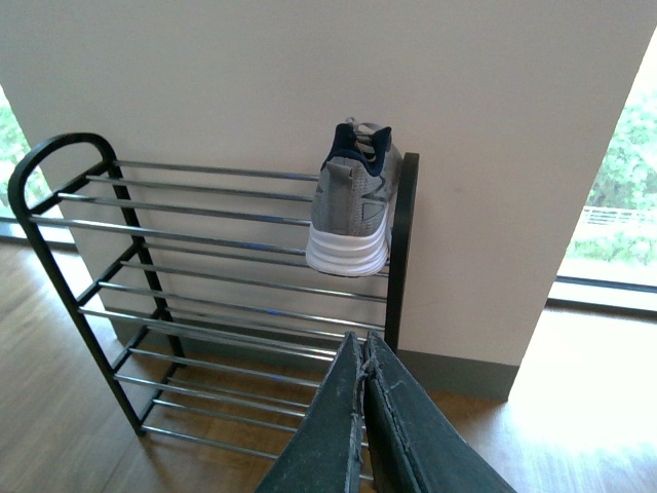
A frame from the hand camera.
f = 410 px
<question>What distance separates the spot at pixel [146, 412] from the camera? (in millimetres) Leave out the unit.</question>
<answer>849</answer>
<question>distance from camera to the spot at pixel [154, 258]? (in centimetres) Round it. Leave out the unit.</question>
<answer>78</answer>
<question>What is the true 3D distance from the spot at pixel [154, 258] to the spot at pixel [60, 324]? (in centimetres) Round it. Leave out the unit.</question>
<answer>55</answer>
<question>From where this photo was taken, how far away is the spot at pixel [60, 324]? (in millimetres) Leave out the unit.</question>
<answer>1112</answer>
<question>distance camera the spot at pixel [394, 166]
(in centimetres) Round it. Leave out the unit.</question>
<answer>45</answer>
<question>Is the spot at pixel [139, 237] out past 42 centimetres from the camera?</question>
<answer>Yep</answer>
